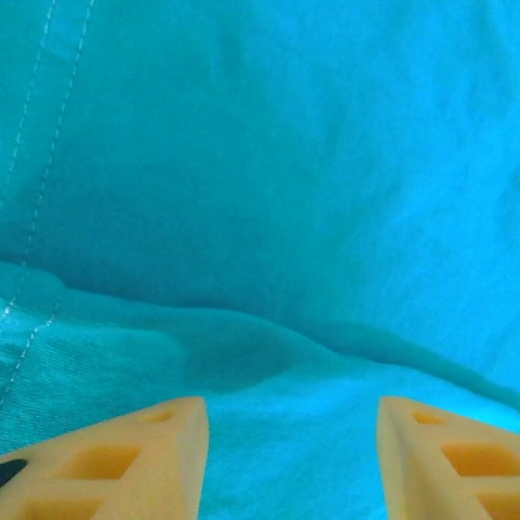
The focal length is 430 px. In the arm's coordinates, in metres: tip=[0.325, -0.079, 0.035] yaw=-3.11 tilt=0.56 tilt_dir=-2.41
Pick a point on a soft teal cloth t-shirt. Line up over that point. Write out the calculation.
Soft teal cloth t-shirt: at (291, 211)
Going straight down, the gripper lands at: (261, 390)
Gap right in the image ≈ 0.009 m
Gap up in the image ≈ 0.046 m
Image right, in the arm's axes = (cos(yaw), sin(yaw)) = (cos(-3.11), sin(-3.11)) = (-1.000, -0.032)
Image up, in the arm's axes = (-sin(yaw), cos(yaw)) = (0.032, -1.000)
Move = gap right × image right + gap up × image up = 0.009 × (-1.000, -0.032) + 0.046 × (0.032, -1.000) = (-0.008, -0.046) m
Target = tip + move = (0.325, -0.079) + (-0.008, -0.046) = (0.317, -0.125) m
Length of the move = √((-0.008)² + (-0.046)²) = 0.047 m
Lined up before the move (within 0.02 m)? 0.047 ≥ 0.02, so no
